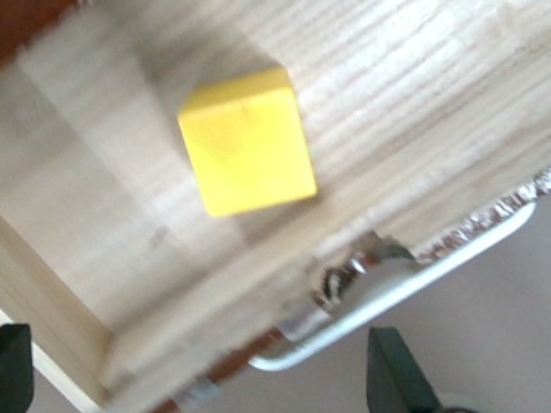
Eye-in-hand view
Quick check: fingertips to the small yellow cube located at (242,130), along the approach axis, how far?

3.1 inches in the pointing direction.

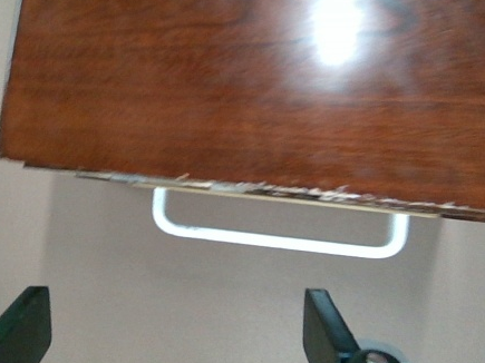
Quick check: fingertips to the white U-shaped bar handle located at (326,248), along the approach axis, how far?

10.3 inches in the pointing direction.

